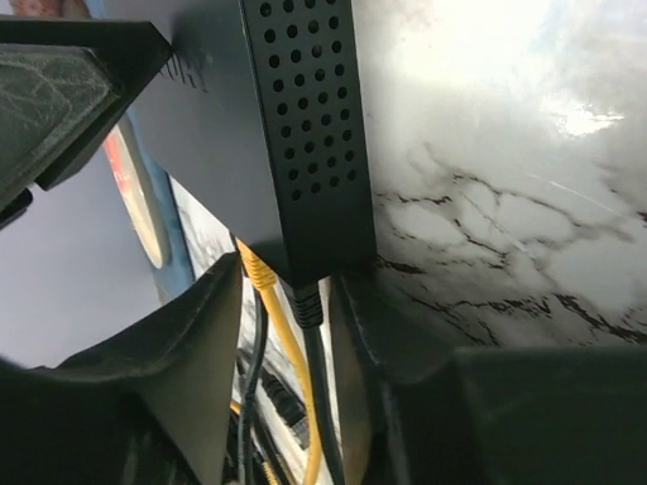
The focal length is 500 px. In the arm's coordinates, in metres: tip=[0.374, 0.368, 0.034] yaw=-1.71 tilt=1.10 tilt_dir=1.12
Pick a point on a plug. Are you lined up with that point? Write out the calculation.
Plug: at (310, 303)
Where the gripper would land, going straight down: (321, 248)
Offset right in the picture ~ 0.015 m (as if seen from straight overhead; perspective puts the point's pixel left of the landing spot)
Offset up in the picture ~ -0.004 m
Picture right, in the arm's axes = (cos(yaw), sin(yaw)) = (cos(-1.71), sin(-1.71)) = (-0.139, -0.990)
Picture up, in the arm's axes = (-sin(yaw), cos(yaw)) = (0.990, -0.139)
Move = offset right * picture right + offset up * picture up = 0.015 * (-0.139, -0.990) + (-0.004) * (0.990, -0.139) = (-0.006, -0.014) m
Target = tip + move = (0.374, 0.368) + (-0.006, -0.014) = (0.368, 0.354) m
Distance to move = sqrt((-0.006)**2 + (-0.014)**2) = 0.015 m
Lined up (within 0.02 m)? 0.015 < 0.02, so yes
